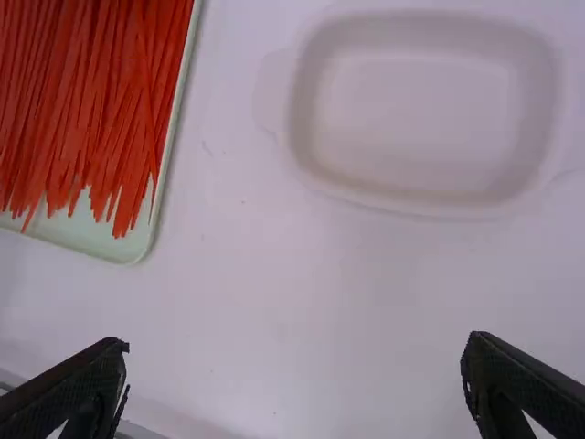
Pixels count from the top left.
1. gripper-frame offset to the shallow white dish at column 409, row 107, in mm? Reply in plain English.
For the jaws to reach the shallow white dish at column 409, row 107, they need to travel 92 millimeters right, 31 millimeters up and 233 millimeters forward.
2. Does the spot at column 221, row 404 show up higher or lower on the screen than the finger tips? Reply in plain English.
The spot at column 221, row 404 is lower in the picture.
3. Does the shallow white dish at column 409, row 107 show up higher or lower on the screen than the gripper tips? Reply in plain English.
The shallow white dish at column 409, row 107 is higher in the picture.
